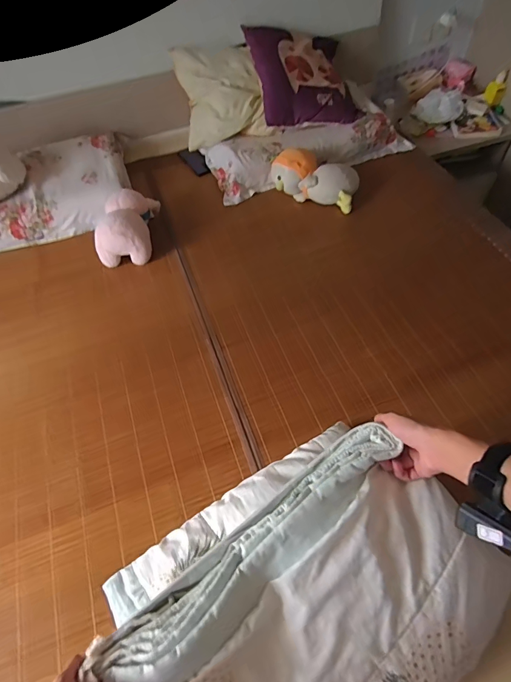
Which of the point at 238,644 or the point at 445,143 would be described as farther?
the point at 445,143

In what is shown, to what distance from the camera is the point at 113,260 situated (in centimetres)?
103.0

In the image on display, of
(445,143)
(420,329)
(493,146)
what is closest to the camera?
(420,329)

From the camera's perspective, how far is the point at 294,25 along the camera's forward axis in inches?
52.26

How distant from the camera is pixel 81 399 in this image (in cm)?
83.0

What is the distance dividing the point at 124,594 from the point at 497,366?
838mm

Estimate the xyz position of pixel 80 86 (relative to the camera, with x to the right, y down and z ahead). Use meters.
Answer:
(-0.631, -0.920, 1.398)

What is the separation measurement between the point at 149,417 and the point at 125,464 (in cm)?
10.3

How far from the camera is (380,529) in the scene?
484 millimetres

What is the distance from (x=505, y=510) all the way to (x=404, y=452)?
15.3 cm

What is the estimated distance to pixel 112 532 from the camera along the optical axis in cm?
68.6

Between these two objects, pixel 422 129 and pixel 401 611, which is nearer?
pixel 401 611

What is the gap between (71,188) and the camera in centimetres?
112.6

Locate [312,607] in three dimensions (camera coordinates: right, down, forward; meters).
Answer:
(0.065, 0.306, 0.445)

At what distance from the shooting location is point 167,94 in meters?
1.479

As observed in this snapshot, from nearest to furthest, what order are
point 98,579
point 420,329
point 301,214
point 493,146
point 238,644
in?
point 238,644
point 98,579
point 420,329
point 301,214
point 493,146

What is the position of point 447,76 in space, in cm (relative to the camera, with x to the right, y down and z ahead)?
(83.1, -114.6, 167.8)

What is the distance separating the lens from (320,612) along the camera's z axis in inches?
17.51

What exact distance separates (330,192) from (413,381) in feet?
2.052

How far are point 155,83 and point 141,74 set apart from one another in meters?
0.053

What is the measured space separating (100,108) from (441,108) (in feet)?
4.313

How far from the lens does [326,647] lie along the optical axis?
0.440m
